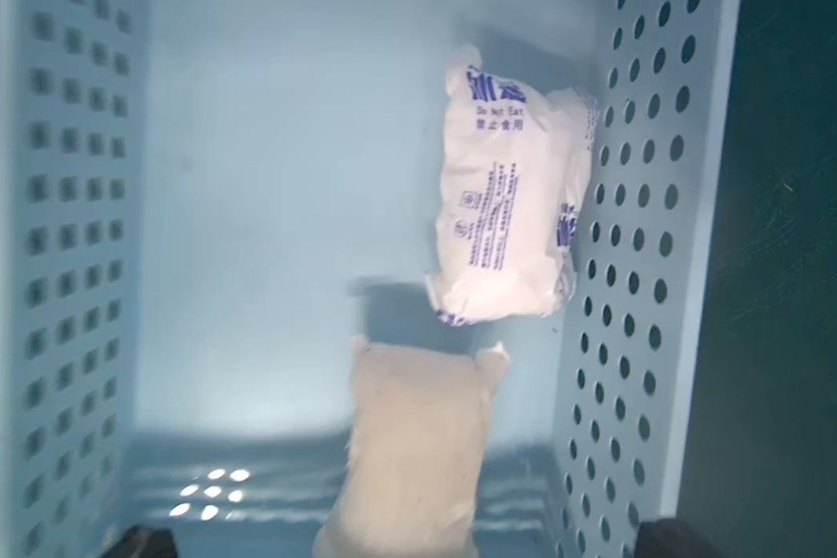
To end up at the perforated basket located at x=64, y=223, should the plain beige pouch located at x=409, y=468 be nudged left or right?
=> Left
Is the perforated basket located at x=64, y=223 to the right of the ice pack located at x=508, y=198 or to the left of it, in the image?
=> Left
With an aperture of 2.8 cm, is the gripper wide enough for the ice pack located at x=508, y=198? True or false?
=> False
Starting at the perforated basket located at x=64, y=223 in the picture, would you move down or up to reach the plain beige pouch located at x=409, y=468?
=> Down
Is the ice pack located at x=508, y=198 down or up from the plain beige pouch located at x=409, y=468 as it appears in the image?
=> Up
